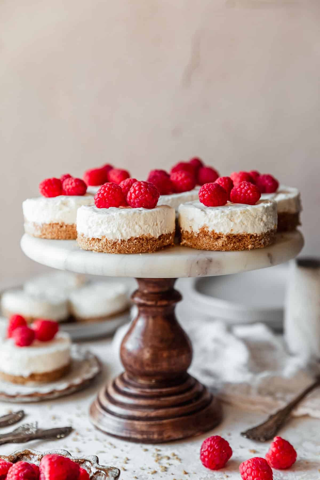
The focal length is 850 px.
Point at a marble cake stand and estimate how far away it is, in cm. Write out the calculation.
Position in the image: (157, 335)
Edges: (148, 442), (163, 250)
Apparent size = sqrt((163 - 148)**2 + (442 - 250)**2) = 193 px
Actual size ~ 16.8 cm
Distance from the camera = focal length * actual size / apparent size = 850 * 16.8 / 193 = 74.0 cm
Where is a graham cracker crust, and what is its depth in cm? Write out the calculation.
Position in the image: (126, 244)
Edges: (78, 244), (174, 242)
Apparent size = sqrt((174 - 78)**2 + (244 - 242)**2) = 96 px
Actual size ~ 7.5 cm
Distance from the camera = focal length * actual size / apparent size = 850 * 7.5 / 96 = 66.4 cm
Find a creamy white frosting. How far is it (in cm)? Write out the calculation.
Position in the image: (229, 217)
Edges: (179, 217), (276, 217)
Apparent size = 276 - 179 = 97 px
Actual size ~ 7.8 cm
Distance from the camera = focal length * actual size / apparent size = 850 * 7.8 / 97 = 68.4 cm
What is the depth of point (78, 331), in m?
0.965
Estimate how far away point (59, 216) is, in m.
0.728
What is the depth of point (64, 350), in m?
0.837
